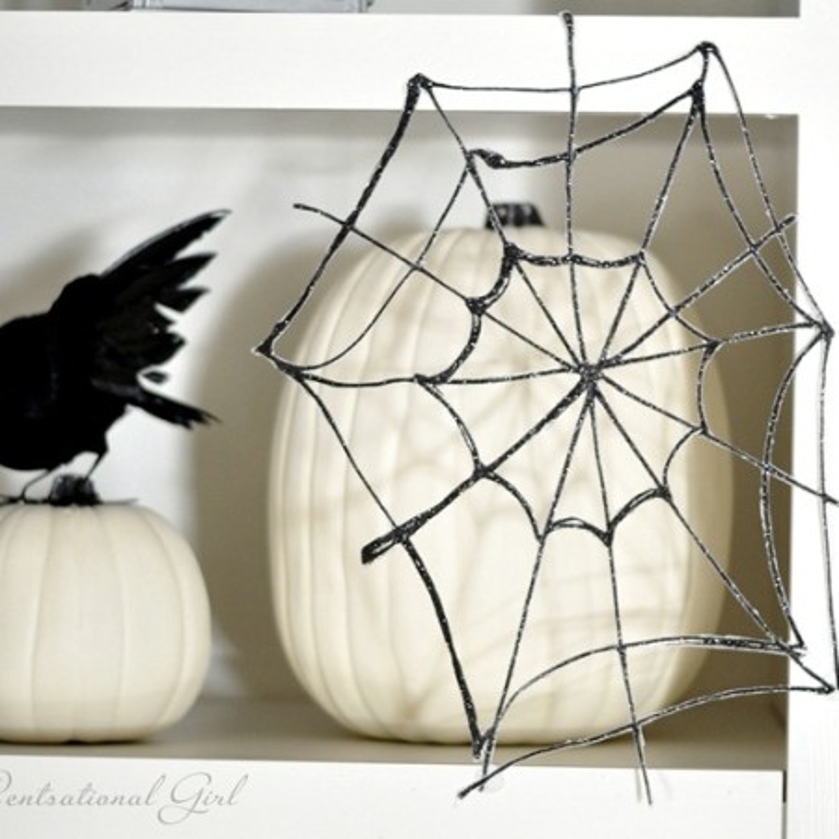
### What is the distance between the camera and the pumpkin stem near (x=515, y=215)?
Roughly 1.38 m.

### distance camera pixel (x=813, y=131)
Roughly 1.27 m.

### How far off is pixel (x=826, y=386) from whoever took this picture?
Roughly 1.27 m.

